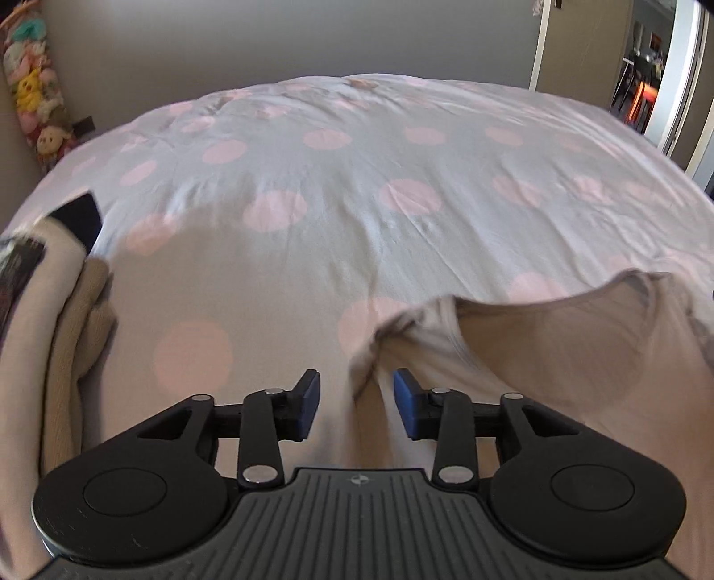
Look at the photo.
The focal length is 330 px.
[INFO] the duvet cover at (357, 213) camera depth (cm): 33.9
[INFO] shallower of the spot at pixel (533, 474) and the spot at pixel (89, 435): spot at pixel (533, 474)
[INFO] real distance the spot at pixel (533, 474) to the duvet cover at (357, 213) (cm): 31.2
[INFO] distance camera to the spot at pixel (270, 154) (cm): 42.6
